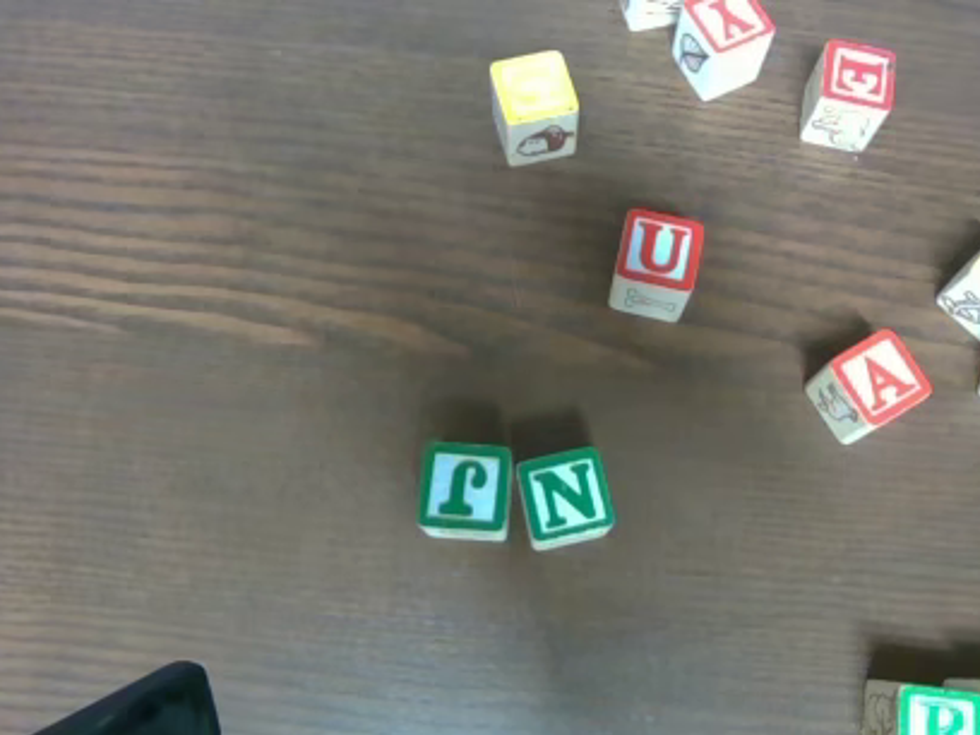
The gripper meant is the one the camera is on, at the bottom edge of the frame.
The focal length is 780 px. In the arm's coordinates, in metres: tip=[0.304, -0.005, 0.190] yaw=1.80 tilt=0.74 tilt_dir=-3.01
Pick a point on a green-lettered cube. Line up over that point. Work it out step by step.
Green-lettered cube: at (469, 469)
Going straight down, the gripper lands at: (542, 673)
Gap right in the image ≈ -0.028 m
Gap up in the image ≈ 0.068 m
Image right, in the arm's axes = (cos(yaw), sin(yaw)) = (cos(1.80), sin(1.80)) = (-0.227, 0.974)
Image up, in the arm's axes = (-sin(yaw), cos(yaw)) = (-0.974, -0.227)
Move = gap right × image right + gap up × image up = -0.028 × (-0.227, 0.974) + 0.068 × (-0.974, -0.227) = (-0.060, -0.043) m
Target = tip + move = (0.304, -0.005) + (-0.060, -0.043) = (0.244, -0.048) m
Distance to move = √((-0.060)² + (-0.043)²) = 0.074 m
Lined up before the move (within 0.02 m)? 0.074 ≥ 0.02, so no
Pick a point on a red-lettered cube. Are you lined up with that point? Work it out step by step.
Red-lettered cube: at (868, 385)
Going straight down, the gripper lands at: (542, 673)
Gap right in the image ≈ 0.118 m
Gap up in the image ≈ 0.104 m
Image right, in the arm's axes = (cos(yaw), sin(yaw)) = (cos(1.80), sin(1.80)) = (-0.227, 0.974)
Image up, in the arm's axes = (-sin(yaw), cos(yaw)) = (-0.974, -0.227)
Move = gap right × image right + gap up × image up = 0.118 × (-0.227, 0.974) + 0.104 × (-0.974, -0.227) = (-0.128, 0.091) m
Target = tip + move = (0.304, -0.005) + (-0.128, 0.091) = (0.176, 0.086) m
Distance to move = √((-0.128)² + 0.091²) = 0.157 m
Lined up (within 0.02 m)? 0.157 ≥ 0.02, so no
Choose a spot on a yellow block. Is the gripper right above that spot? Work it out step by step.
Yellow block: at (532, 82)
Going straight down, the gripper lands at: (542, 673)
Gap right in the image ≈ -0.012 m
Gap up in the image ≈ 0.226 m
Image right, in the arm's axes = (cos(yaw), sin(yaw)) = (cos(1.80), sin(1.80)) = (-0.227, 0.974)
Image up, in the arm's axes = (-sin(yaw), cos(yaw)) = (-0.974, -0.227)
Move = gap right × image right + gap up × image up = -0.012 × (-0.227, 0.974) + 0.226 × (-0.974, -0.227) = (-0.217, -0.063) m
Target = tip + move = (0.304, -0.005) + (-0.217, -0.063) = (0.087, -0.068) m
Distance to move = √((-0.217)² + (-0.063)²) = 0.226 m
Lined up (within 0.02 m)? 0.226 ≥ 0.02, so no
